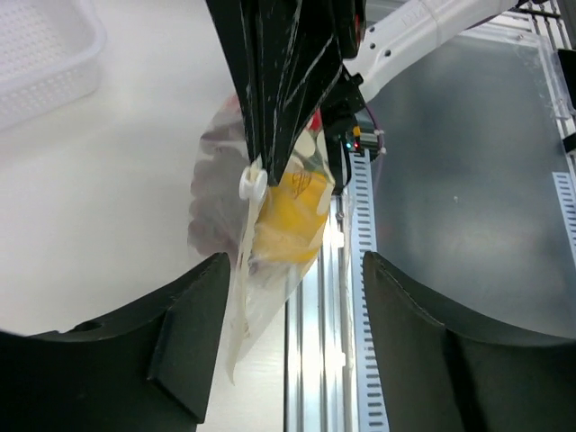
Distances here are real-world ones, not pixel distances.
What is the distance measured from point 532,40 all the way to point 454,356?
2.915 feet

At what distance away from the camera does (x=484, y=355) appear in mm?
55

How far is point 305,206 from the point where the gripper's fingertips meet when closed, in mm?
115

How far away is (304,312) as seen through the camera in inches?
18.34

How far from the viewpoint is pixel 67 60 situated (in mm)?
403

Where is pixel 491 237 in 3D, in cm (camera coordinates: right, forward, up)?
(31.5, 55.2, -3.2)

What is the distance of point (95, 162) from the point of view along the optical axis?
47.4cm

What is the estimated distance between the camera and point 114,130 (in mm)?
492

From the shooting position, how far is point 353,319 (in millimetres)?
474

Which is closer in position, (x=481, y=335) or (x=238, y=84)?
(x=481, y=335)

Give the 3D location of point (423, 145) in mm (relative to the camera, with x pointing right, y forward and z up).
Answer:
(218, 583, 118)

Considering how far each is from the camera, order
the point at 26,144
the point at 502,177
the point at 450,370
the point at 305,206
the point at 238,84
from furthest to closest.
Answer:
the point at 502,177, the point at 26,144, the point at 305,206, the point at 238,84, the point at 450,370

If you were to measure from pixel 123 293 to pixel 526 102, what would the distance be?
2.474 ft

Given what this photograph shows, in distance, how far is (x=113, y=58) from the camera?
527mm

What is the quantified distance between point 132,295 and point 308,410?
25.9 cm

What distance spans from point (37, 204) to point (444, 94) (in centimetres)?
65.7

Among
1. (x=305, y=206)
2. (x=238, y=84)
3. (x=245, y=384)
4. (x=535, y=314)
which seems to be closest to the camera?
(x=238, y=84)

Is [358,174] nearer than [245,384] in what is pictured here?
No

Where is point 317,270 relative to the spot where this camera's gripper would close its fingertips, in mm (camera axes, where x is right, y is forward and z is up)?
(33, 337, -55)

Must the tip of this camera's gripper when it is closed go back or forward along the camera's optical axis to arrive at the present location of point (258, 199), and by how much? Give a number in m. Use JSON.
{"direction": "forward", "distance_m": 0.025}

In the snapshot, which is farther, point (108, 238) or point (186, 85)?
point (186, 85)

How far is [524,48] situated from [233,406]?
2.734ft

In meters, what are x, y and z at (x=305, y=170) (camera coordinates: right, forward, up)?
(0.010, 0.261, 0.034)

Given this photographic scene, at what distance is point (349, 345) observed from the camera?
1.517 ft

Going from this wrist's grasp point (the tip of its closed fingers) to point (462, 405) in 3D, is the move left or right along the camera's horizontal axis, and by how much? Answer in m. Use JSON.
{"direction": "right", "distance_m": 0.029}

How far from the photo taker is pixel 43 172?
0.457m

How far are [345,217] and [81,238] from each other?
13.93 inches
